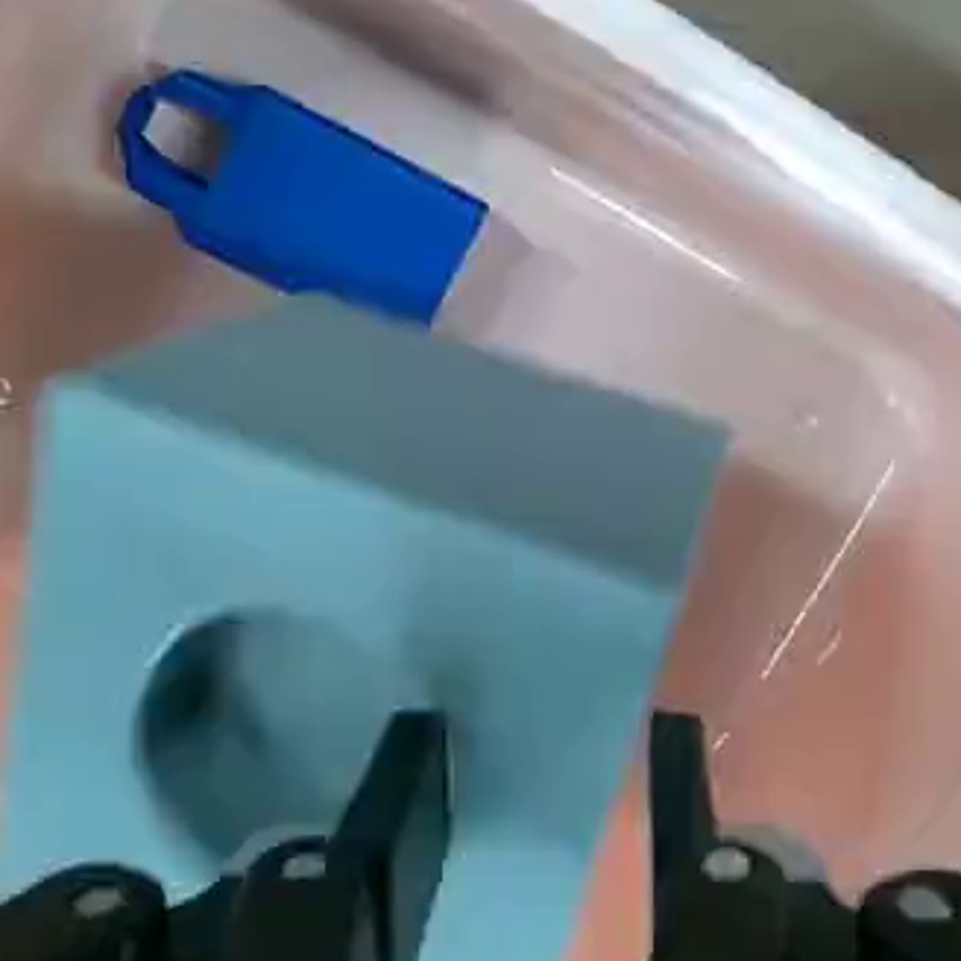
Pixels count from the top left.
So how far is the bright blue plastic toy located at (297, 203) from the small grey cube-like block located at (355, 625)?
1) 41.5 cm
2) 19.3 cm

2

For my lab report, what is the width of the bright blue plastic toy located at (297, 203)?
1) 4.9 cm
2) 3.2 cm

1

From this vantage point, how far off is the small grey cube-like block located at (355, 625)?
1) 14.9 cm
2) 3.2 cm
3) 6.9 cm
4) 32.1 cm

1

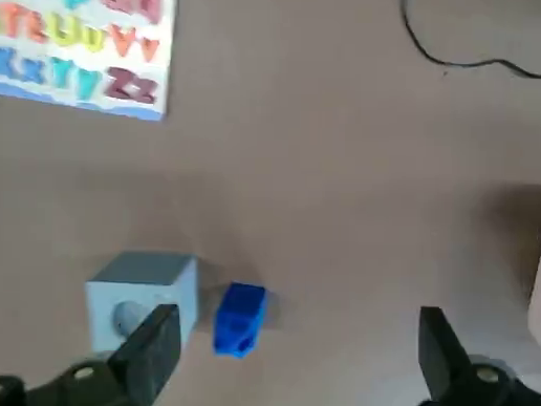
For my lab report, what is the width of the blue toy located at (238, 318)?
1) 10.5 cm
2) 5.5 cm

2

From this vantage point, how far off is the blue toy located at (238, 318)?
1) 200.5 cm
2) 44.4 cm
3) 20.9 cm
4) 94.3 cm

2

